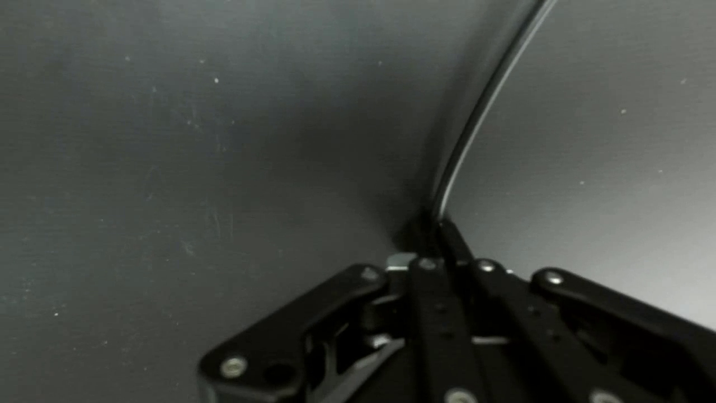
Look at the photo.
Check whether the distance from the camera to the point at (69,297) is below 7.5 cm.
No.

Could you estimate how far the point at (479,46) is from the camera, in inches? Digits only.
5.5

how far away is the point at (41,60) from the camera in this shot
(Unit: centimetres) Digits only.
13.9

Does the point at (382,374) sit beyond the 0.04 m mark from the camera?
Yes.

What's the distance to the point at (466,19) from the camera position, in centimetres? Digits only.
13.7

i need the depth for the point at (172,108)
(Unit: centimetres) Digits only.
14.8

